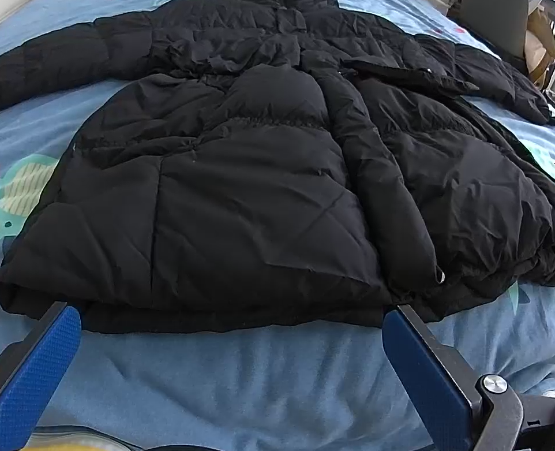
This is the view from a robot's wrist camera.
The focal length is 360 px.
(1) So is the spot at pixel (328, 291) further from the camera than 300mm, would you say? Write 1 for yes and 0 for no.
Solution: 0
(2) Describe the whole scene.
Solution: A black puffer jacket lies on blue fabric with its sleeves stretched out to either side. The two fingers of a gripper reach in from the bottom of the view, near the jacket's hem. Parts of a lighter pattern show on the fabric around the jacket.
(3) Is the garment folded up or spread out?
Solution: Spread out flat
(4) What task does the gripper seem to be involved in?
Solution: It seems to be handling a piece of clothing, perhaps to fold it.
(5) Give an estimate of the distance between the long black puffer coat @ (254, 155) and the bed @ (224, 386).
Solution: Roughly 186mm in a straight line.
